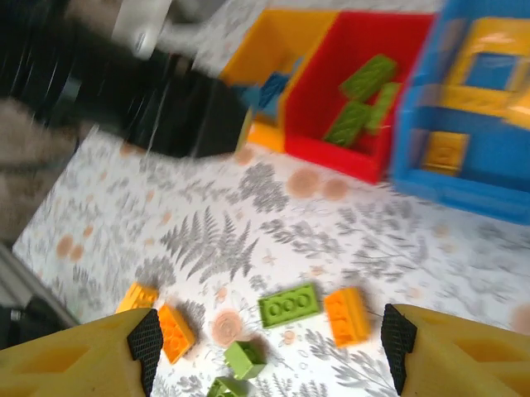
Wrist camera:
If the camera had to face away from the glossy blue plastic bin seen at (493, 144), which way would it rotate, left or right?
left
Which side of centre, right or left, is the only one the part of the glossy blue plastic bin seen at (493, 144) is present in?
right
